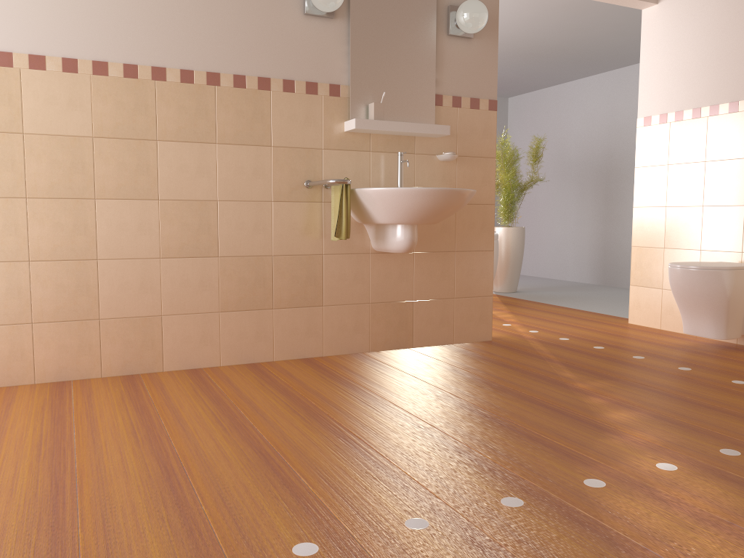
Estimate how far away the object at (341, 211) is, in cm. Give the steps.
Endpoints: (341, 184), (340, 239)
Actual size ≈ 27.2 cm
Apparent size = √((341 - 340)² + (239 - 184)²) = 55 px
Focal length ≈ 640 px
Distance from the camera = focal length · actual size / apparent size = 640 · 27.2 / 55 = 316.5 cm
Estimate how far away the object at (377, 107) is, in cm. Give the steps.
Endpoints: (383, 92), (381, 119)
Actual size ≈ 14.0 cm
Apparent size = √((383 - 381)² + (119 - 92)²) = 27 px
Distance from the camera = focal length · actual size / apparent size = 640 · 14.0 / 27 = 331.9 cm
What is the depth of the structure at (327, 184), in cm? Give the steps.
Endpoints: (304, 185), (351, 182)
Actual size ≈ 22.6 cm
Apparent size = √((351 - 304)² + (185 - 182)²) = 47 px
Distance from the camera = focal length · actual size / apparent size = 640 · 22.6 / 47 = 307.7 cm
